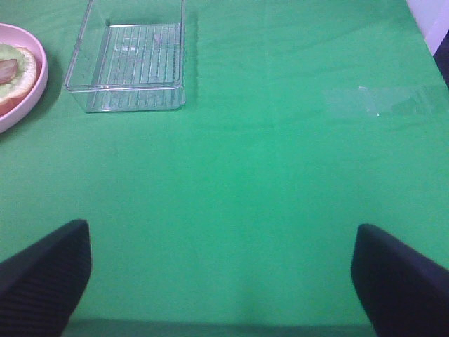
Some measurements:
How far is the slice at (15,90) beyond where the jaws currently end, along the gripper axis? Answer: 12.9 in
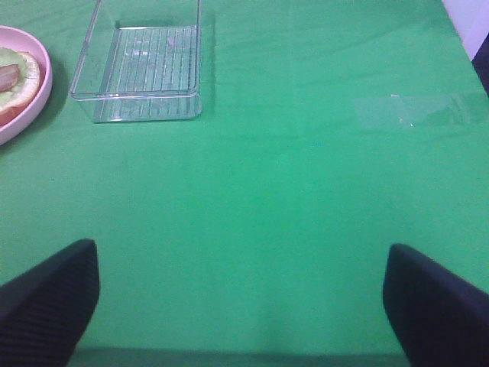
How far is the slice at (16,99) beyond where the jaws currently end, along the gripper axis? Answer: 12.9 in
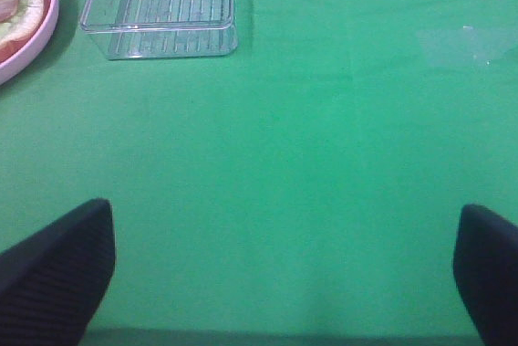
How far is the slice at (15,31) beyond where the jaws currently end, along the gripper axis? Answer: 12.9 in
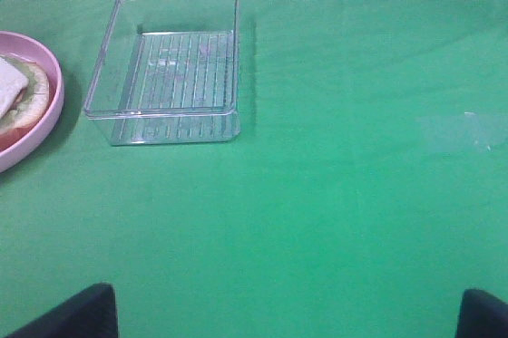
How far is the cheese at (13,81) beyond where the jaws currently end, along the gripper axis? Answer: 14.2 in
